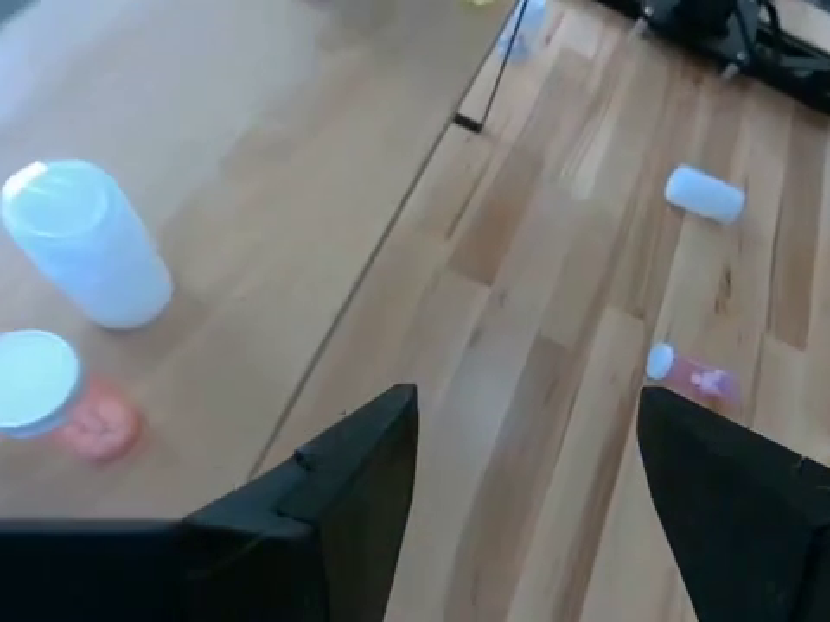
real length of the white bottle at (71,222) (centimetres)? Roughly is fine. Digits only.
6
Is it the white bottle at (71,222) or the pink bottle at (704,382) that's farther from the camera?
pink bottle
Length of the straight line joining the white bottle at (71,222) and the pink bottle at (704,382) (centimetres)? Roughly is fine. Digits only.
40
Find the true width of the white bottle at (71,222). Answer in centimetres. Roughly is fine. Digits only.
3
